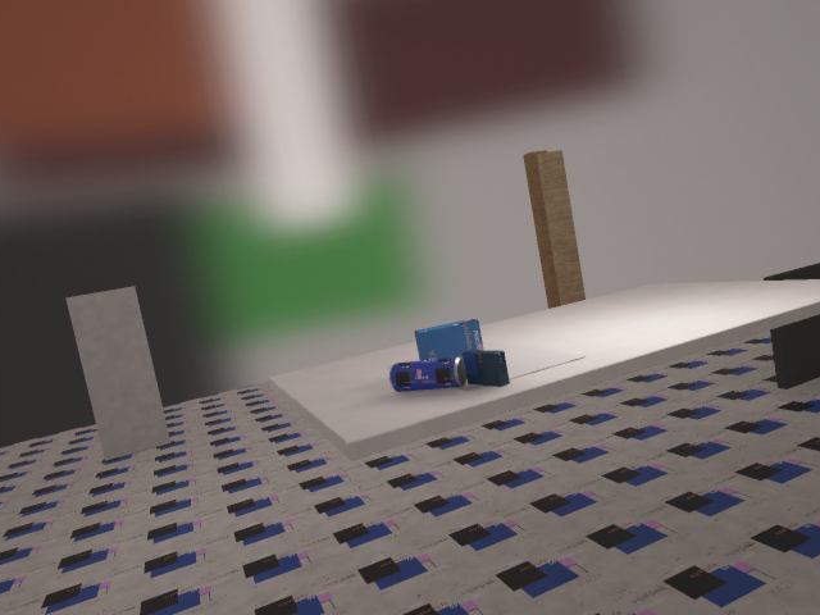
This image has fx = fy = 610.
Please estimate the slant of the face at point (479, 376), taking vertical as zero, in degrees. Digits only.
0
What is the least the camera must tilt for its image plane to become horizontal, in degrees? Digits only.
85
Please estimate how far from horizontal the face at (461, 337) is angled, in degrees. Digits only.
90
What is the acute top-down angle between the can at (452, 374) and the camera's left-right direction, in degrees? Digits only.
25
